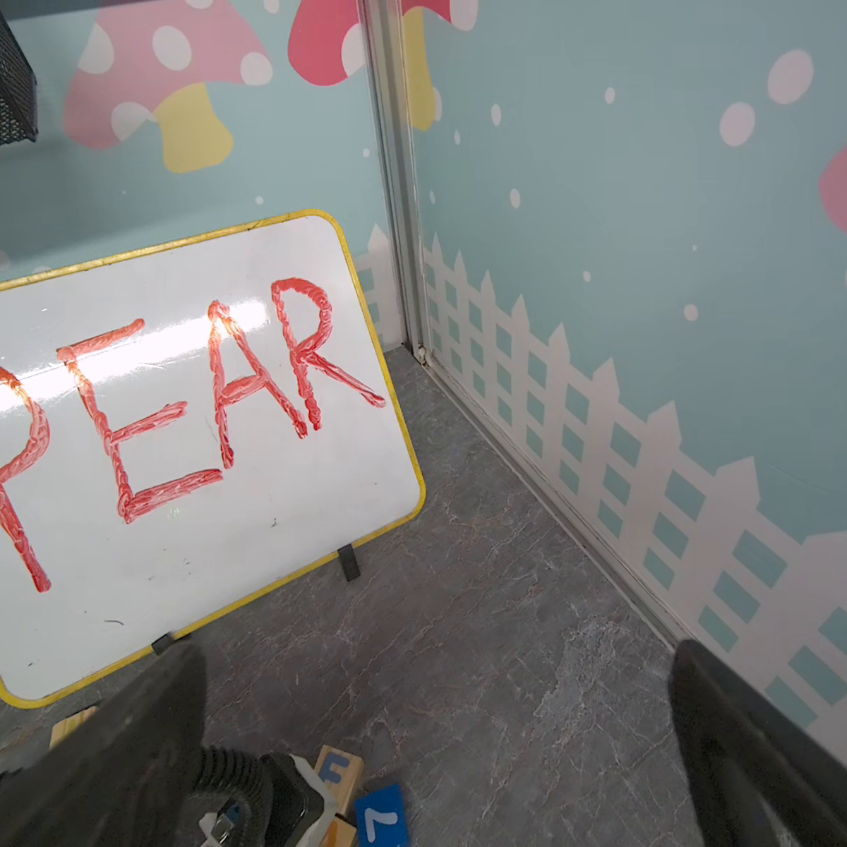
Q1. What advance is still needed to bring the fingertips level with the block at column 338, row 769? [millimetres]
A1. 125

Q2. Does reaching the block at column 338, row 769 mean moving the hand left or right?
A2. left

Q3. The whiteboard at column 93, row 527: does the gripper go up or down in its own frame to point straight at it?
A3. down

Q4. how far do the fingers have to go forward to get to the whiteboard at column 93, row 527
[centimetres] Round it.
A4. 22

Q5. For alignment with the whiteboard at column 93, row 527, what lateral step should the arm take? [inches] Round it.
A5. left 11

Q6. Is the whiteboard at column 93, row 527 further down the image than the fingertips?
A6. no

